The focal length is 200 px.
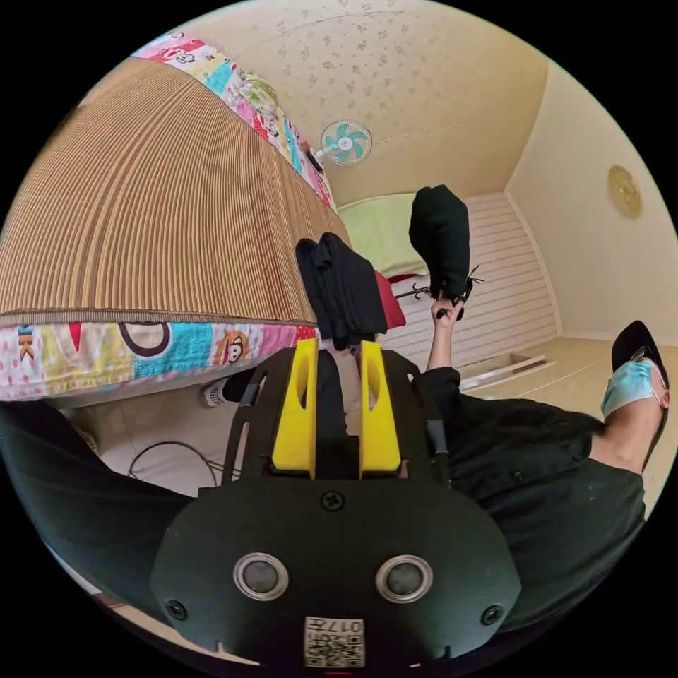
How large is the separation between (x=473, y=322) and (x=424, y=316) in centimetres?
67.2

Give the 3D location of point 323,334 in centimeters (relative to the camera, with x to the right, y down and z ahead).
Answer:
(-5.7, -3.4, 58.2)

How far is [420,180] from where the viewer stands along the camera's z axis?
5.455ft

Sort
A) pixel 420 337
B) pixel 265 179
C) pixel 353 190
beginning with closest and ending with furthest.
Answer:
pixel 265 179
pixel 353 190
pixel 420 337

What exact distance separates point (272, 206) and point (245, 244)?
0.249 metres

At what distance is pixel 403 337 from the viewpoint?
100.78 inches

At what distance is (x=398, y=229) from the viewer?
6.288ft

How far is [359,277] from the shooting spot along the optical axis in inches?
23.23

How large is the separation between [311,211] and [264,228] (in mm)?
478

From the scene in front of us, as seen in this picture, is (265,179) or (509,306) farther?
(509,306)

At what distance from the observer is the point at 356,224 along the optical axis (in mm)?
1934

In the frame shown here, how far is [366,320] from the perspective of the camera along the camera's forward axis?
0.583m

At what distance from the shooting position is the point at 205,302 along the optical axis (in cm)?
25.9

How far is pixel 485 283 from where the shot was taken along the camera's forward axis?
2136mm

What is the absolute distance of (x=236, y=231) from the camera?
1.119 feet

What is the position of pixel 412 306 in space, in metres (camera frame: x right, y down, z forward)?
(0.899, -0.517, 2.458)

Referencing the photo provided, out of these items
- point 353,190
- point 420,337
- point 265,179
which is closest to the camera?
point 265,179

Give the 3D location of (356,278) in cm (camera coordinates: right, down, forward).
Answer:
(4.0, -20.2, 57.4)

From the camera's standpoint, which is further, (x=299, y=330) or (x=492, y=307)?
(x=492, y=307)

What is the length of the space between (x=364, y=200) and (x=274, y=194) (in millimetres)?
1811

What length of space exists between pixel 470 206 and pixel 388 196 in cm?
127.6

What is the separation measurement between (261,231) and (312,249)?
15.4 centimetres

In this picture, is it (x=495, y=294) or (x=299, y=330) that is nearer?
(x=299, y=330)
